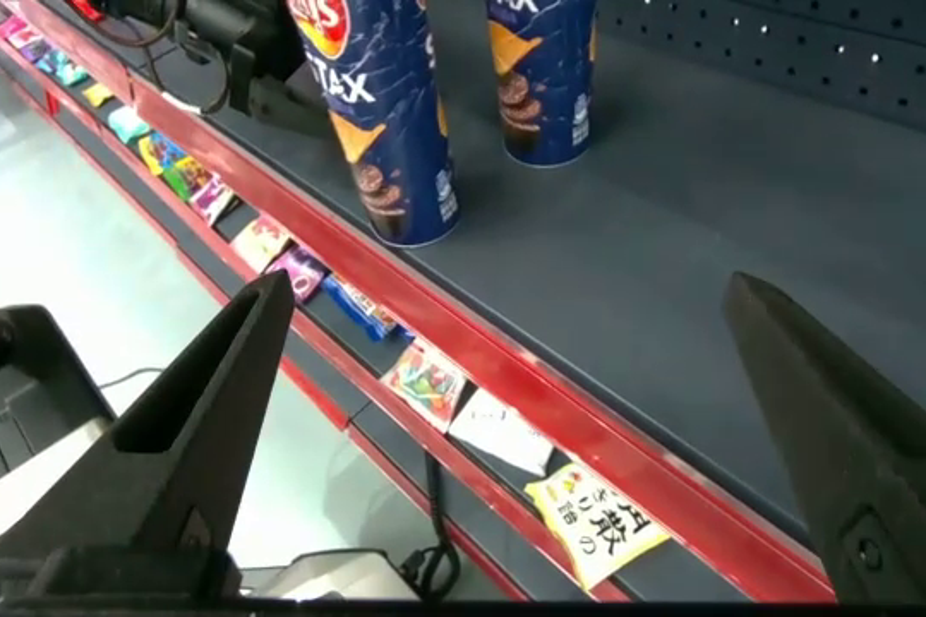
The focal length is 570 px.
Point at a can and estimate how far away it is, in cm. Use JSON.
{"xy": [367, 35], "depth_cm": 25.4}
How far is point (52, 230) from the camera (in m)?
1.937
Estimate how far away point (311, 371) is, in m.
1.331
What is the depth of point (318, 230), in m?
0.430
